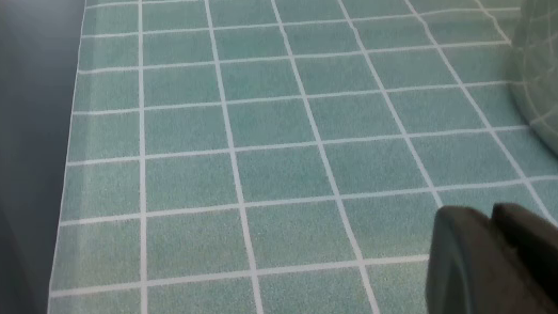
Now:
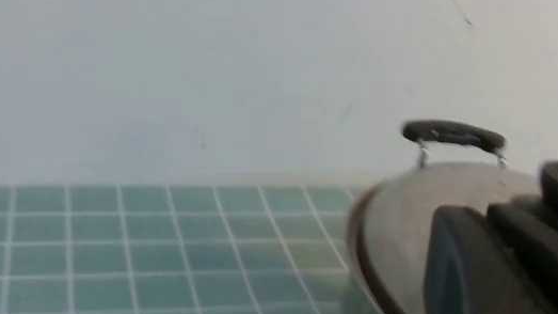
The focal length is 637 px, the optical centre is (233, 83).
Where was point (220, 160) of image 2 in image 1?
out of view
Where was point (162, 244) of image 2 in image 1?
out of view
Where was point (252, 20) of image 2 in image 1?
out of view
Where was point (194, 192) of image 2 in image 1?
out of view
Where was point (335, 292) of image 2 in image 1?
out of view
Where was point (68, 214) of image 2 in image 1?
out of view
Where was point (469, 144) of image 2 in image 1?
out of view
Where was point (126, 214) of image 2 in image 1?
out of view
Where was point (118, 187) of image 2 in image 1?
out of view
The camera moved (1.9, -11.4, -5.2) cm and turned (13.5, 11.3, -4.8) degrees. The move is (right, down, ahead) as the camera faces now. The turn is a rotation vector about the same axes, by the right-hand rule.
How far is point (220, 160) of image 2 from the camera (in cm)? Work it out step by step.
Same point in image 1: out of view, so can't triangulate
Estimated depth ≈ 66.8 cm
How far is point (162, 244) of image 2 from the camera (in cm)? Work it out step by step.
Same point in image 1: out of view, so can't triangulate
Estimated depth ≈ 57.8 cm
